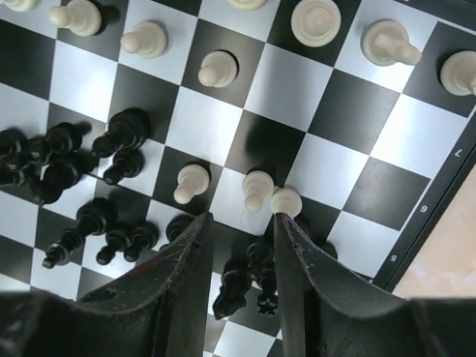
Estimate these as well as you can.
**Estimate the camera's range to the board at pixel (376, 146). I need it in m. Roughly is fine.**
0.18 meters.

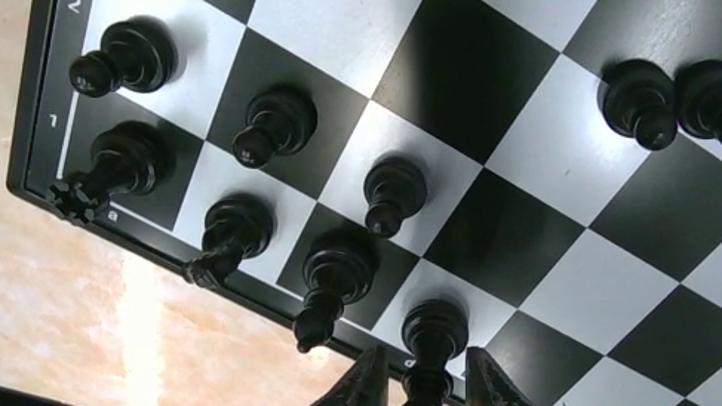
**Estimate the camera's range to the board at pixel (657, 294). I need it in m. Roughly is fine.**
0.16 meters.

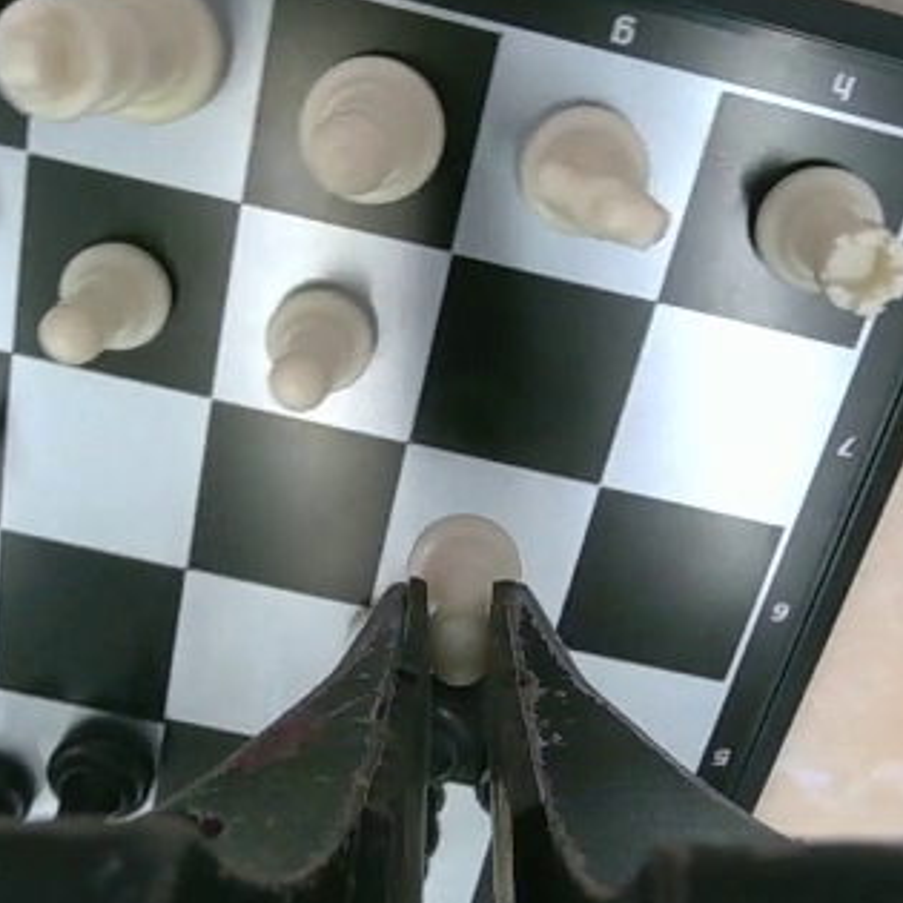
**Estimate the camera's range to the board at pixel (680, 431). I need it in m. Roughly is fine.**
0.18 meters.

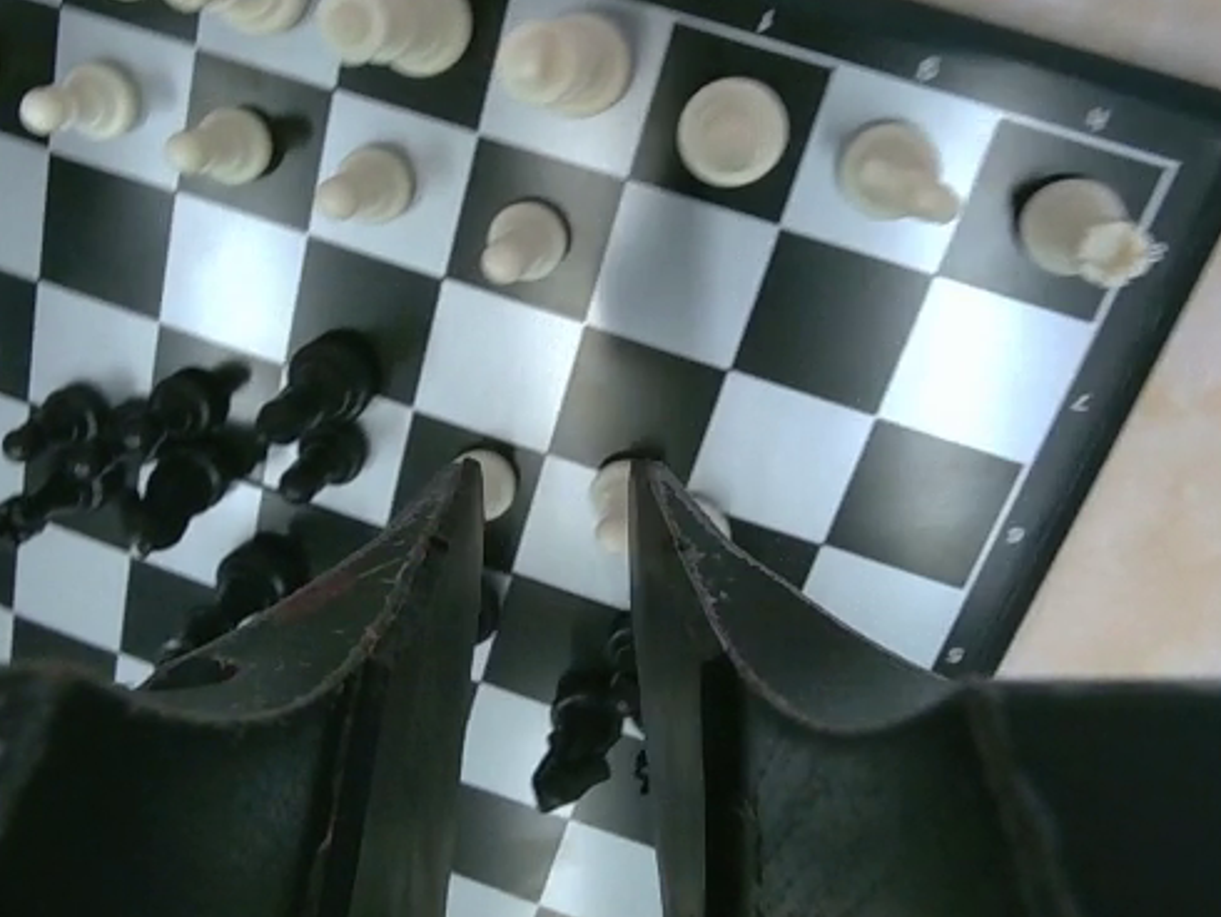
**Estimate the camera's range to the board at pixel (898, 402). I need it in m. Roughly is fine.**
0.20 meters.

